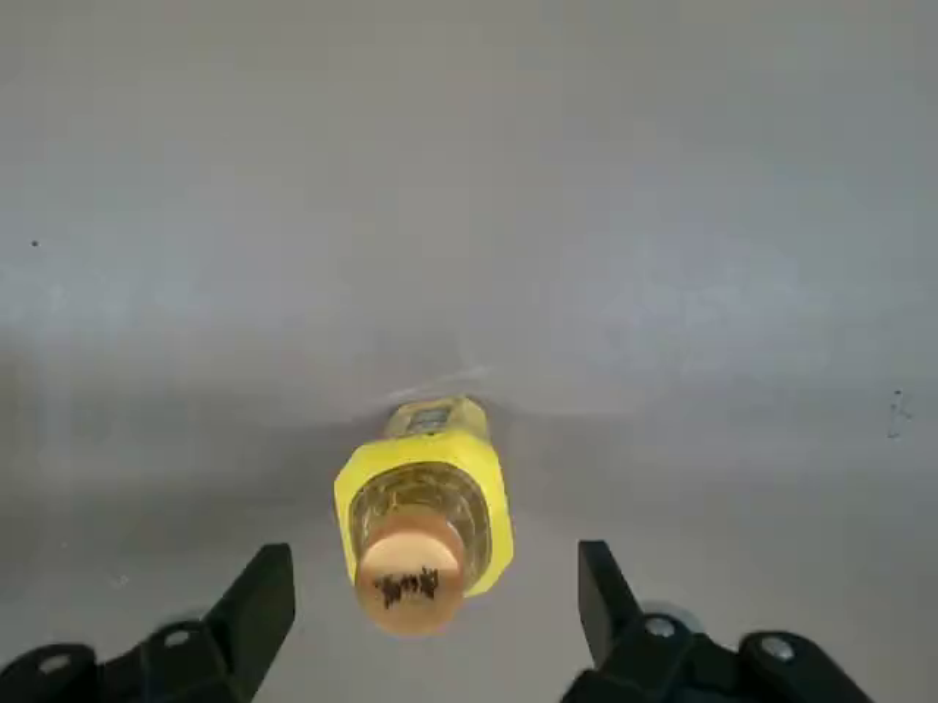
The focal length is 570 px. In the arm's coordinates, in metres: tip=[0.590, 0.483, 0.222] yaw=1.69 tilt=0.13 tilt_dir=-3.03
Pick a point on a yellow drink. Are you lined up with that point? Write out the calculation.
Yellow drink: pixel (422, 506)
Going straight down, the gripper lands at: (439, 552)
Gap right in the picture ≈ -0.005 m
Gap up in the picture ≈ 0.012 m
Picture right, in the arm's axes = (cos(yaw), sin(yaw)) = (cos(1.69), sin(1.69)) = (-0.119, 0.993)
Picture up, in the arm's axes = (-sin(yaw), cos(yaw)) = (-0.993, -0.119)
Move = gap right · picture right + gap up · picture up = -0.005 · (-0.119, 0.993) + 0.012 · (-0.993, -0.119) = (-0.011, -0.006) m
Goal = tip + move = (0.590, 0.483) + (-0.011, -0.006) = (0.579, 0.477) m
Length of the move = √((-0.011)² + (-0.006)²) = 0.013 m
Lined up (within 0.02 m)? 0.013 < 0.02, so yes
